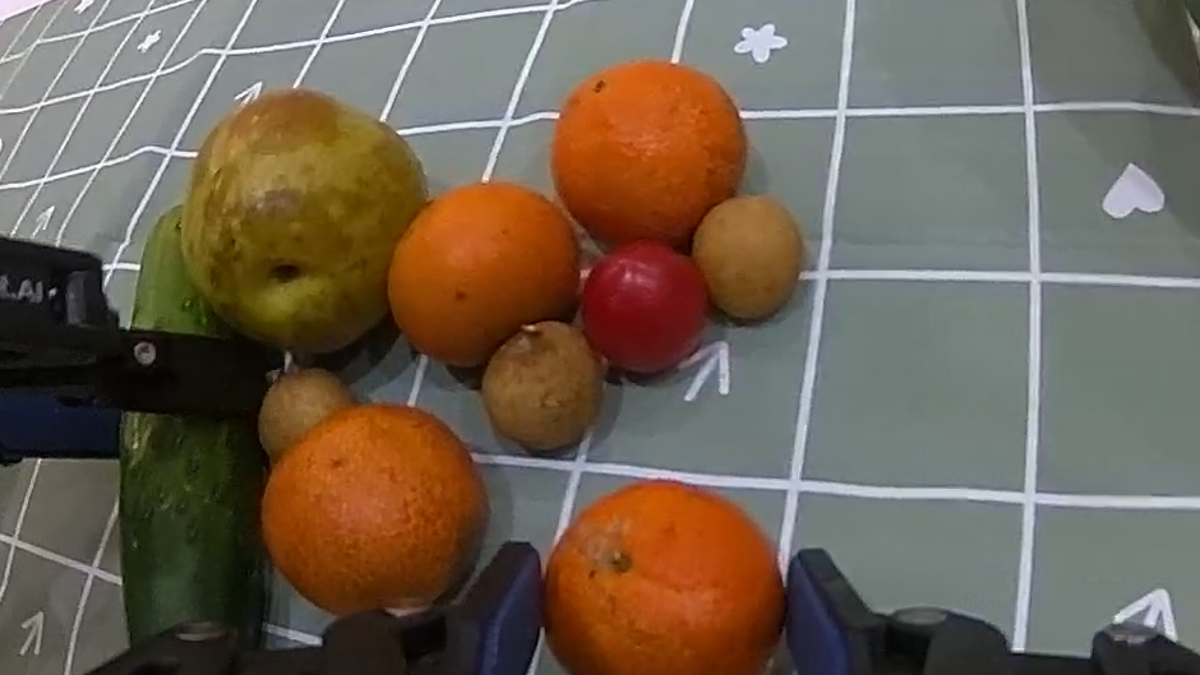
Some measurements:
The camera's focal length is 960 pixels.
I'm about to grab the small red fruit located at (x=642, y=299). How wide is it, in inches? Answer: 1.0 inches
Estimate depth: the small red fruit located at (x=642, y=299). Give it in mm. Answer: 196 millimeters
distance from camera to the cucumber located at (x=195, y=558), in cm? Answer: 18.9 centimeters
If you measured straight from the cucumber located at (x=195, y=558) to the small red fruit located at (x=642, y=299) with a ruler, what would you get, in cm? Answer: 11.4 centimeters
